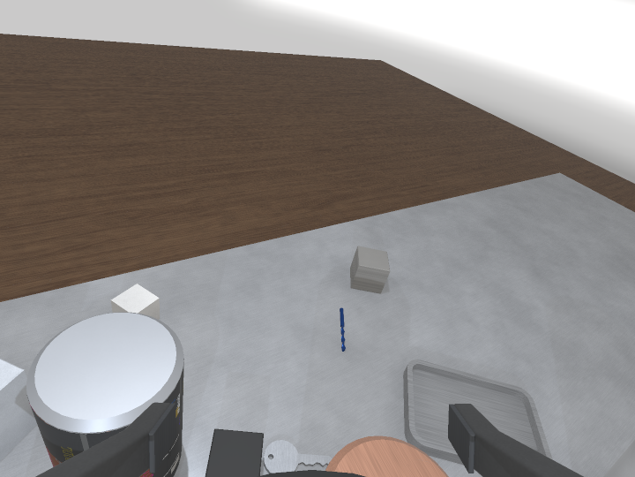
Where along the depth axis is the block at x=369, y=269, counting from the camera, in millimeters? Approx. 446 millimeters.
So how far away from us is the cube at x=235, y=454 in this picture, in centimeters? Approx. 26.0 centimeters.
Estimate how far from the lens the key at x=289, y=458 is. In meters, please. Approx. 0.295 meters.
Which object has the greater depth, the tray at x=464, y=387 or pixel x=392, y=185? Pixel x=392, y=185.
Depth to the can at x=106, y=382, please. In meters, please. Approx. 0.201 meters.
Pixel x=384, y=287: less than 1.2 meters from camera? Yes.
